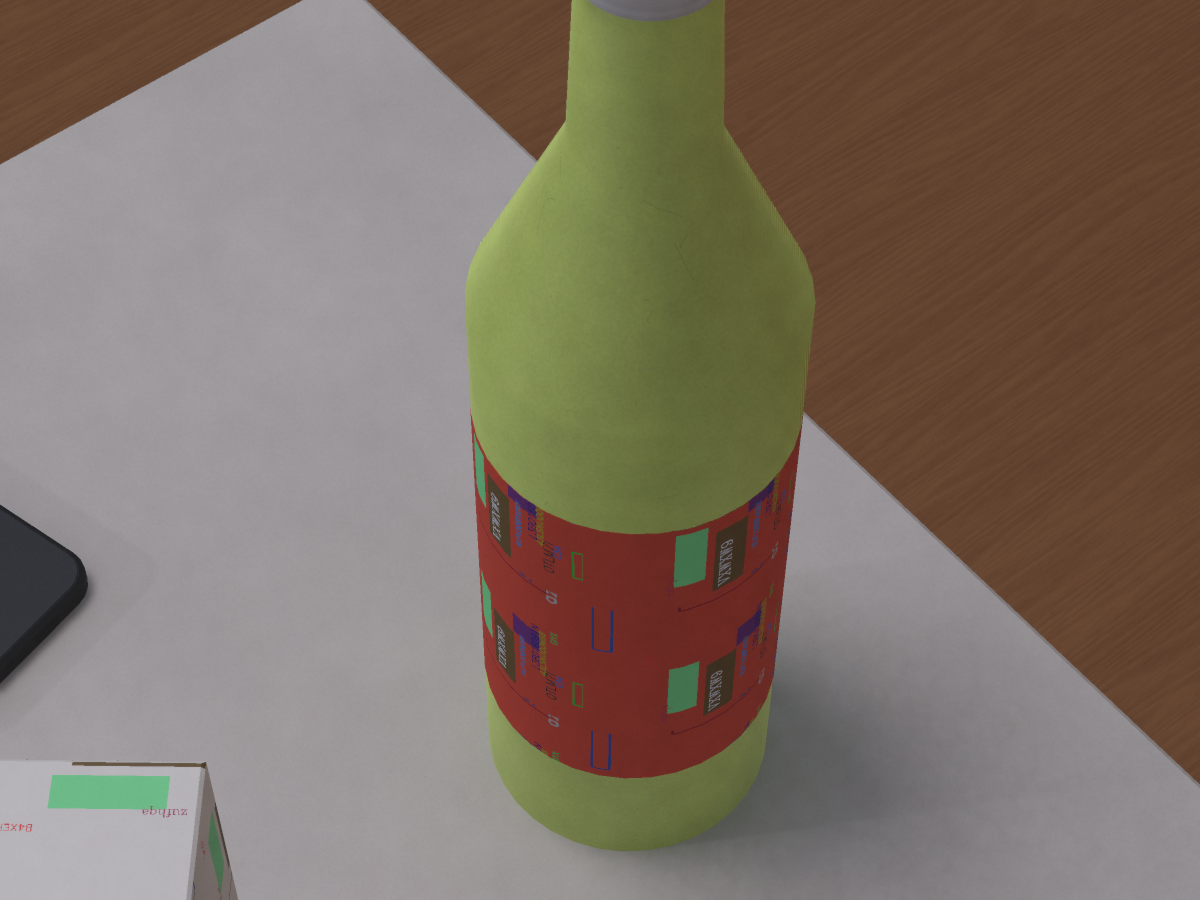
Measured from the camera, pixel (666, 407) is 55.1 centimetres away.
From the camera, pixel (551, 584) is more distant than pixel (714, 105) by 9.3 centimetres.
Between pixel (911, 323) and pixel (329, 490), the nearer to the camera turns out to be pixel (329, 490).
